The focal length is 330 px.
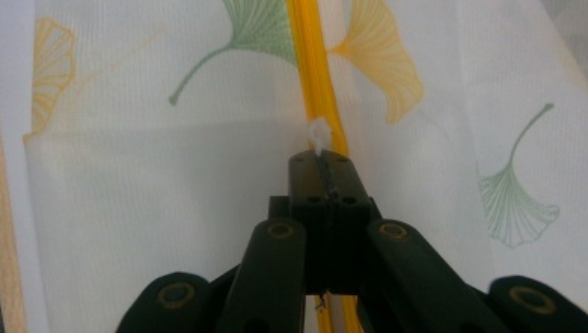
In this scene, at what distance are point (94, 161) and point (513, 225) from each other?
190mm

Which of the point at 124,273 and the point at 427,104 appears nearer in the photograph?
the point at 124,273

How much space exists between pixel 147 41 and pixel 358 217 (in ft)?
0.361

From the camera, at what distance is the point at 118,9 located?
0.127 metres

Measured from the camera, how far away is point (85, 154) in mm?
120

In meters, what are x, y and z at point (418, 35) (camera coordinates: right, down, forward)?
(0.058, -0.062, 0.155)

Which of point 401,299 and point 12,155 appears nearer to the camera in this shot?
point 401,299

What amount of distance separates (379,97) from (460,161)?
0.168 ft

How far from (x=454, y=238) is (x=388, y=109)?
6.8 cm

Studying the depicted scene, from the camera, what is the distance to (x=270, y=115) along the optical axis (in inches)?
4.66

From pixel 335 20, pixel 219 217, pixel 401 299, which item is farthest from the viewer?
pixel 335 20

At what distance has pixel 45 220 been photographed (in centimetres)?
11.5

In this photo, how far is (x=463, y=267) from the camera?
154mm

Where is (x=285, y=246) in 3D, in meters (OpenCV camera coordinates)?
(-0.002, 0.016, 0.067)

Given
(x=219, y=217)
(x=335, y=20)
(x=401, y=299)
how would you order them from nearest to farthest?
(x=401, y=299)
(x=219, y=217)
(x=335, y=20)

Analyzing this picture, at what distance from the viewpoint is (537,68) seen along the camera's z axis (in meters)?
0.157

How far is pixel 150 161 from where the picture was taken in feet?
0.411

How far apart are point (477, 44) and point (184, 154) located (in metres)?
0.143

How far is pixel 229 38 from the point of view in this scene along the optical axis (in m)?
0.136

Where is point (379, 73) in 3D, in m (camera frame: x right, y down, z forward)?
(0.040, -0.044, 0.154)

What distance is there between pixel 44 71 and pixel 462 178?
184 millimetres

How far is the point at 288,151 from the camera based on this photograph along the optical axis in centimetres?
12.0

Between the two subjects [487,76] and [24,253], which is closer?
[24,253]
